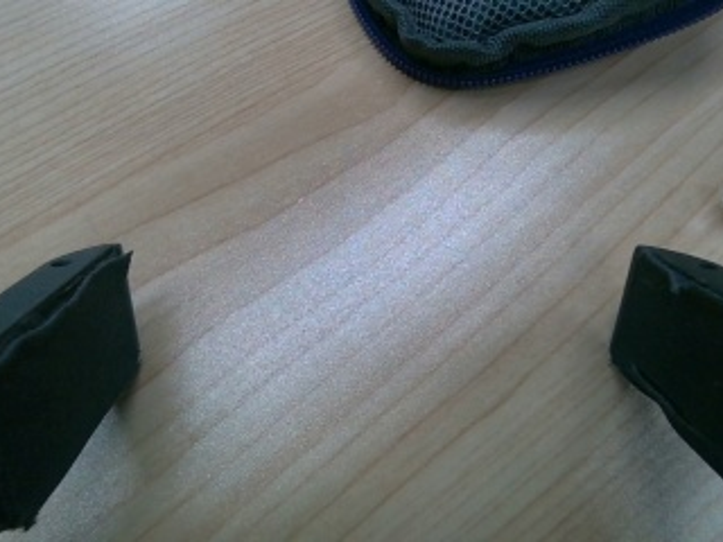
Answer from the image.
From the camera's viewpoint, is the case at pixel 529,37 closer in than pixel 319,513?
nope
How far into the scene is pixel 360,407, counting from the camera? Give it in cm. Round it. Don't use digits.
nine centimetres
Which object lies further away from the lens, pixel 611,398 or pixel 71,41?
pixel 71,41
Which is nearer to the camera, would you say: pixel 48,138 or pixel 633,366?
pixel 633,366
Distance of pixel 407,231 from the lens? Give it in cm. Round it. Don't use digits.
eleven centimetres
